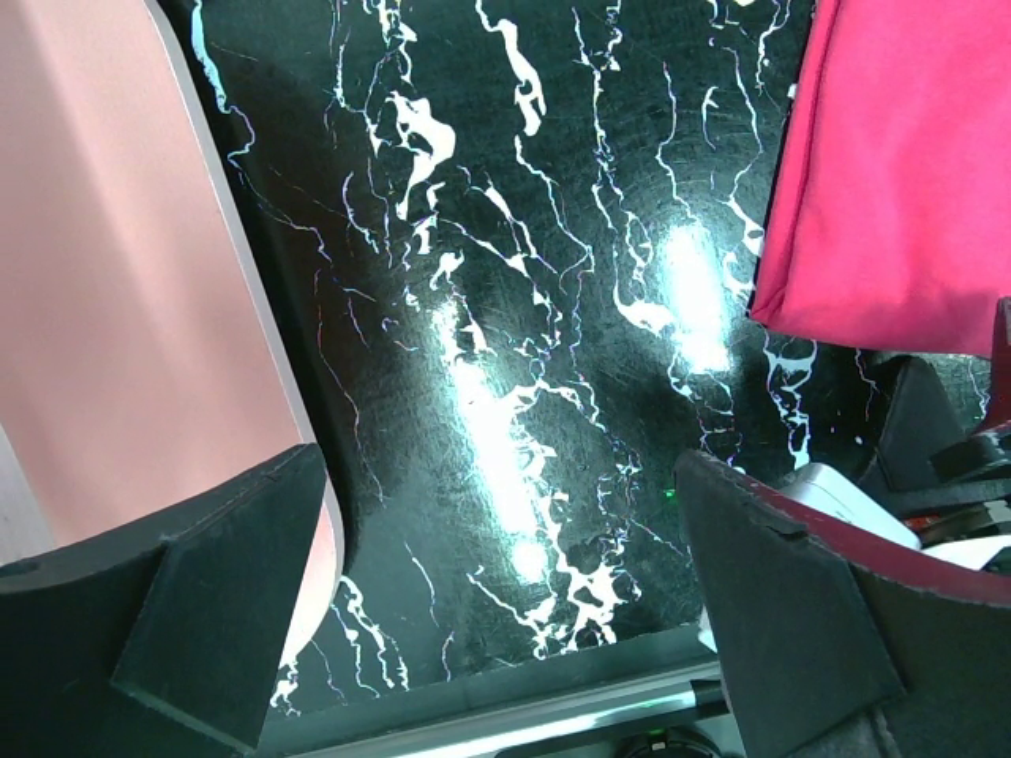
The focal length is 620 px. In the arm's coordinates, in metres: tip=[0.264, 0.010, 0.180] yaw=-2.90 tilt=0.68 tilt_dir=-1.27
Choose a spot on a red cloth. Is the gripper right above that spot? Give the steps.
Red cloth: pixel (886, 256)
Where the gripper would land: (518, 362)
Offset right in the image ~ 0.163 m
Offset up in the image ~ 0.056 m
Image right, in the arm's axes = (cos(yaw), sin(yaw)) = (cos(-2.90), sin(-2.90)) = (-0.971, -0.239)
Image up, in the arm's axes = (-sin(yaw), cos(yaw)) = (0.239, -0.971)
Move = offset right * image right + offset up * image up = 0.163 * (-0.971, -0.239) + 0.056 * (0.239, -0.971) = (-0.145, -0.093) m
New position = tip + move = (0.264, 0.010) + (-0.145, -0.093) = (0.119, -0.083) m
Length of the move = sqrt((-0.145)**2 + (-0.093)**2) = 0.172 m
Lined up (within 0.02 m)? 0.172 >= 0.02, so no
